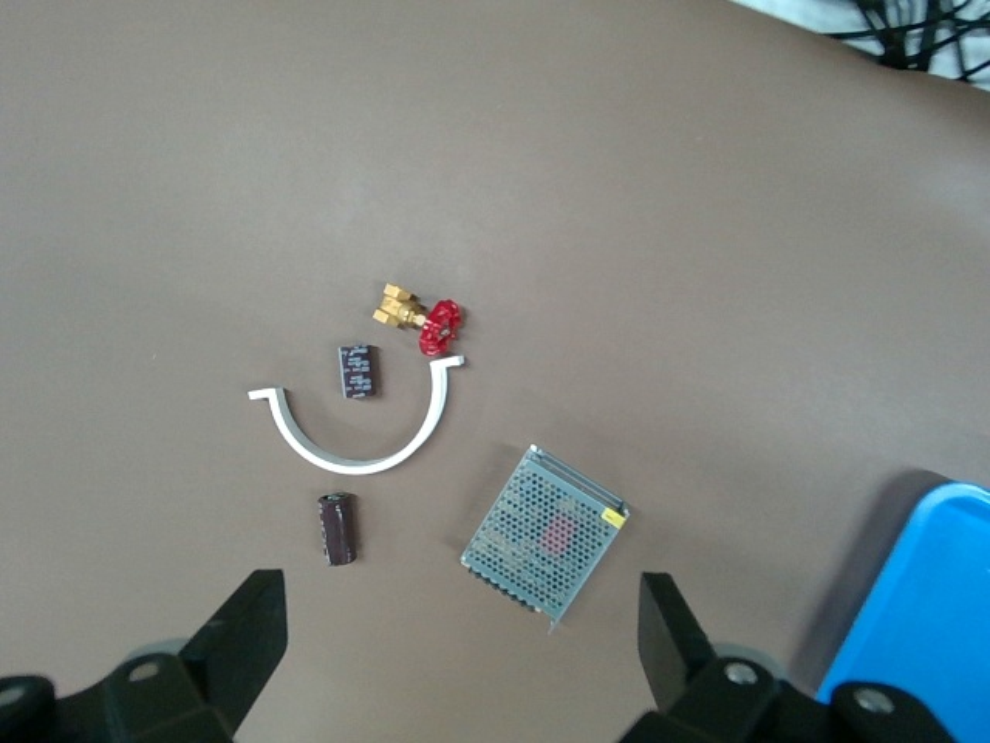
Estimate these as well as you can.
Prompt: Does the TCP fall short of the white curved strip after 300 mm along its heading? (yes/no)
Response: yes

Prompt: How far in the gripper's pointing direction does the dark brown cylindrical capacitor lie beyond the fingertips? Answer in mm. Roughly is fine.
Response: 377 mm

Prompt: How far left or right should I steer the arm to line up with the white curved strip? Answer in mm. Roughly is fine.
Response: left: 176 mm

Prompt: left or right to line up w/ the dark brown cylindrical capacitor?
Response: left

